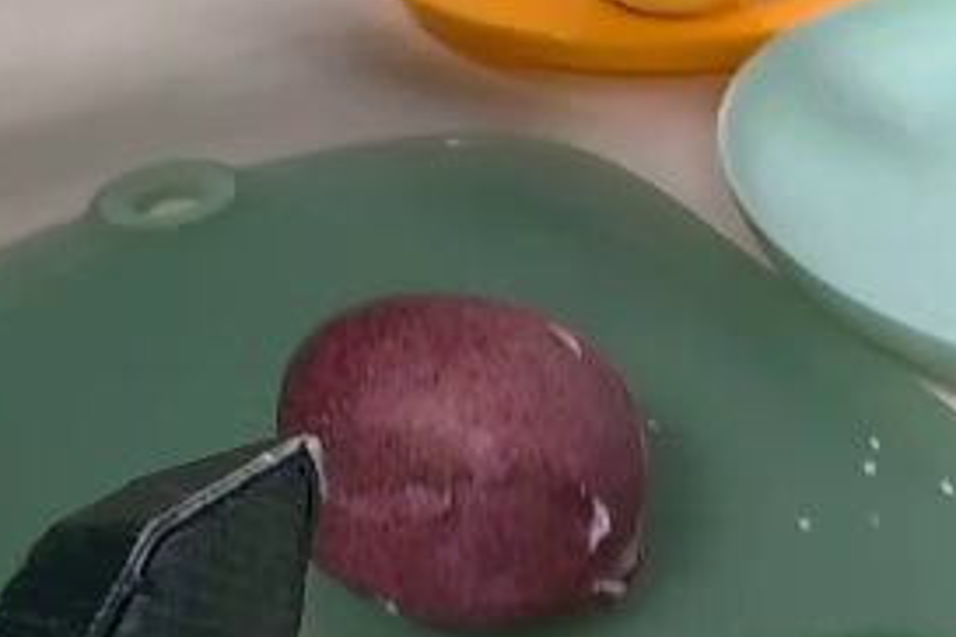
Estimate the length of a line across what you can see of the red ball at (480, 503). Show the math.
Real span ≈ 5.6 cm
Endpoints: (427, 296), (512, 625)
Apparent span = sqrt((512 - 427)^2 + (625 - 296)^2) = 340 px
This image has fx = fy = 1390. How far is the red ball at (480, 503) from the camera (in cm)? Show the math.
Depth = focal length * real span / apparent span = 1390 * 5.6 / 340 = 22.9 cm
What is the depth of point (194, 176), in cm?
36.7
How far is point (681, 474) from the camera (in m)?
0.272
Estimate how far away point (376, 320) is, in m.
0.226
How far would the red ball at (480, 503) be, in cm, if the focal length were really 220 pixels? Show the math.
Depth = focal length * real span / apparent span = 220 * 5.6 / 340 = 3.6 cm
